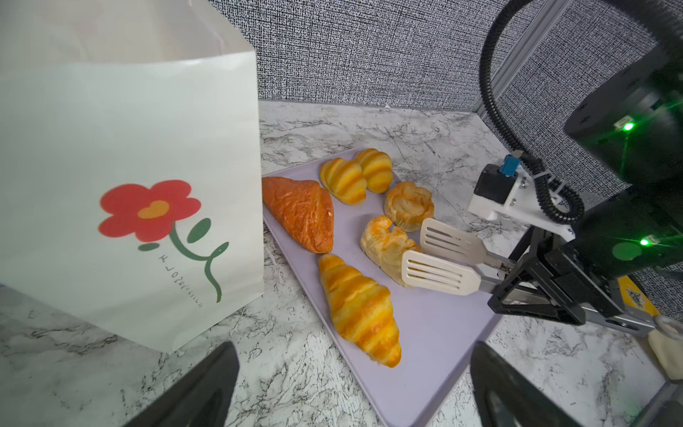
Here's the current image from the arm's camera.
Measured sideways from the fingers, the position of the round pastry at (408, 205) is 96 millimetres to the right.
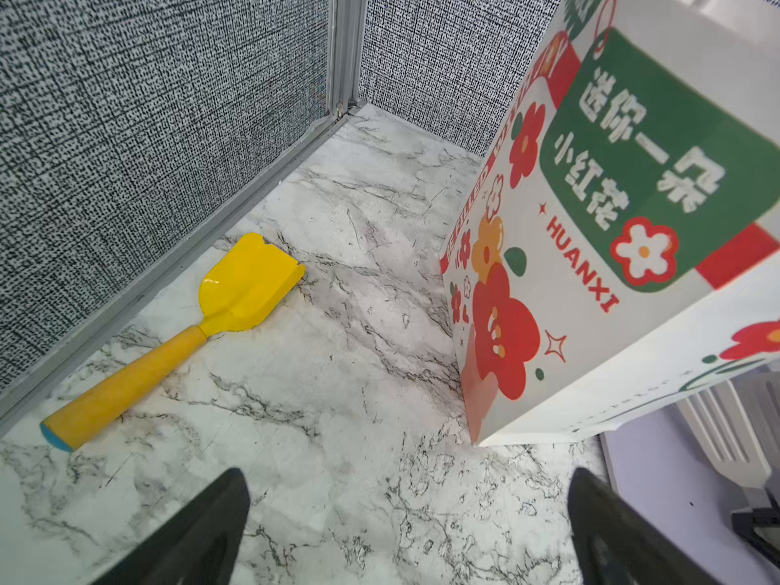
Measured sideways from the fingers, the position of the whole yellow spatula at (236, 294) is 149 millimetres to the left.
